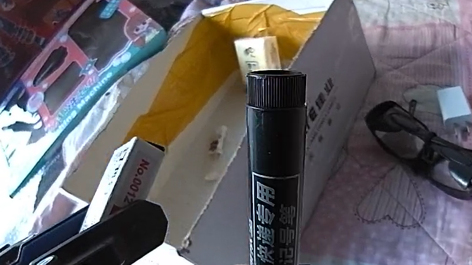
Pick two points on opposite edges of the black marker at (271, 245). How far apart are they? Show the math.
Real size ~ 1.2 cm
Endpoints: (250, 245), (297, 245)
Size in the image = 297 - 250 = 47 px
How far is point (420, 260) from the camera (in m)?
0.27
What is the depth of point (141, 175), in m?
0.13
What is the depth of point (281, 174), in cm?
8.4
